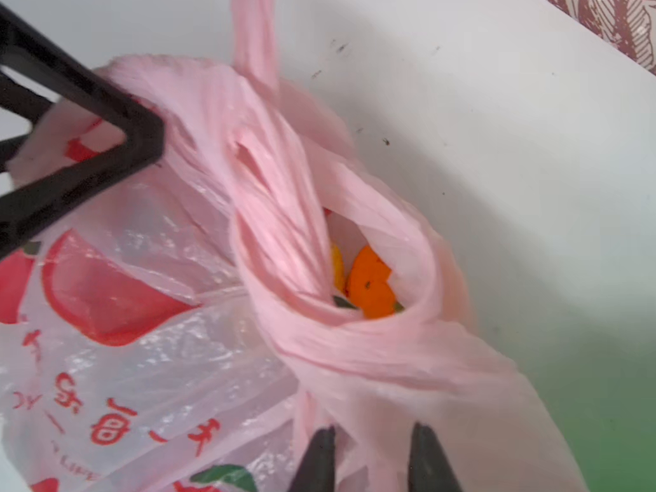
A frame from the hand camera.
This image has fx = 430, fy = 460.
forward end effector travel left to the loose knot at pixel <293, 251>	5.3 cm
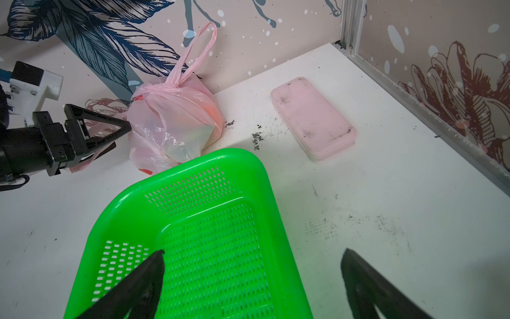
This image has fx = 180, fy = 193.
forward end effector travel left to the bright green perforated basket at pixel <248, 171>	16.0 cm
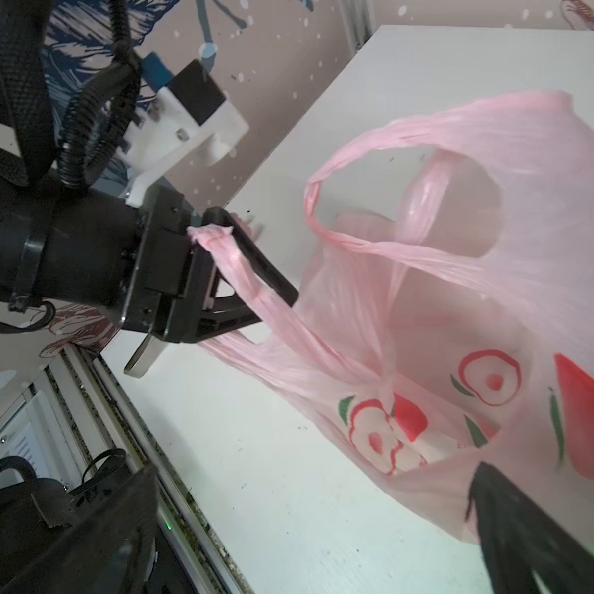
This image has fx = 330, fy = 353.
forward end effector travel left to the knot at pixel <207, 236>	8.5 cm
